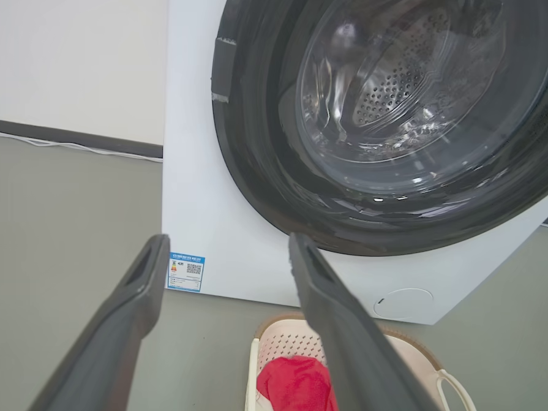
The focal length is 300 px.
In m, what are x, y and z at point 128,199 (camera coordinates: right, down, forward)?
(-0.449, -0.018, 0.882)

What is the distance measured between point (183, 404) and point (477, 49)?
0.671 m

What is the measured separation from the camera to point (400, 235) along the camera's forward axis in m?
0.517

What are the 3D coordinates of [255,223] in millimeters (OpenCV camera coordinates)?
(-33, 32, 524)

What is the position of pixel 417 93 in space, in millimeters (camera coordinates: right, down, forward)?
(195, -153, 443)

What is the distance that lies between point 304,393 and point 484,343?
0.521 meters

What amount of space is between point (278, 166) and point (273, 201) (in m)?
0.057

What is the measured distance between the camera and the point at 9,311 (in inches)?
20.54

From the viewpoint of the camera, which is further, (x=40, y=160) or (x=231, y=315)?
(x=40, y=160)

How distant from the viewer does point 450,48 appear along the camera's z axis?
0.407m

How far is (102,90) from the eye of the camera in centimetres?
93.7

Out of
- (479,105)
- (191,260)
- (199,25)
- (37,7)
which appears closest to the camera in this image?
(199,25)

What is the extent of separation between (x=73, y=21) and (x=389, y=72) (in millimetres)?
897

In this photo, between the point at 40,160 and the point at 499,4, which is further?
the point at 40,160

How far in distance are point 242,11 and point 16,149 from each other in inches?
42.43

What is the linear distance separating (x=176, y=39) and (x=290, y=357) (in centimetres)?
55.3

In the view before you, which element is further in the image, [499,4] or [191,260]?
[191,260]

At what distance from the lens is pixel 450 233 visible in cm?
52.2

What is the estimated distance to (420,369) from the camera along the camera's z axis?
48.6 cm

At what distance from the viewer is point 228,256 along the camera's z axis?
575 mm

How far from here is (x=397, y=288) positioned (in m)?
0.638

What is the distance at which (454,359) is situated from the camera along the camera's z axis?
701 mm

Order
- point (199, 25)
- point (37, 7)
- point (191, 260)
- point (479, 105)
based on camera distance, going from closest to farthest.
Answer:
point (199, 25) → point (479, 105) → point (191, 260) → point (37, 7)
